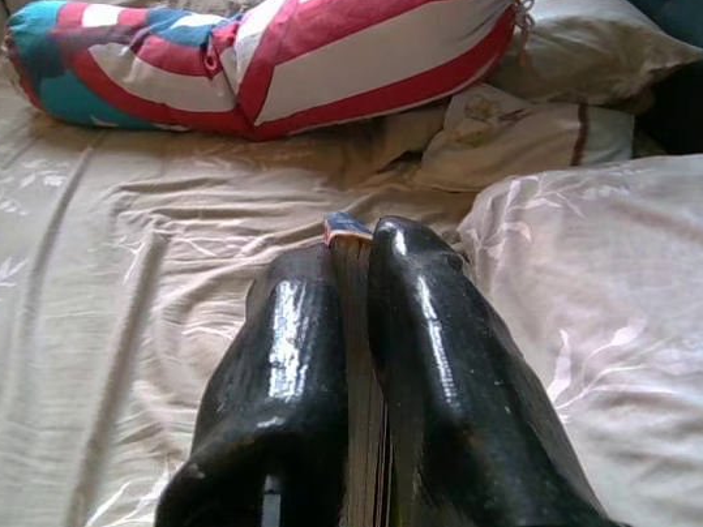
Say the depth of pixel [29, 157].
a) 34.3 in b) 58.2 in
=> a)
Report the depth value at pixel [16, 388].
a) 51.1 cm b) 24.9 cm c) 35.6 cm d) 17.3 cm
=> a)
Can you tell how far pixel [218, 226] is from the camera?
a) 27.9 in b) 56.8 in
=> a)
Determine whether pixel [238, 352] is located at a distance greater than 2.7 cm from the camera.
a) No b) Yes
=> b)
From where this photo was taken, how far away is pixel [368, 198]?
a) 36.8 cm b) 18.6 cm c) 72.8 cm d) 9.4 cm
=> c)
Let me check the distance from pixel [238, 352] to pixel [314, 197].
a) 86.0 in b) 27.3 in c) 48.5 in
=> b)
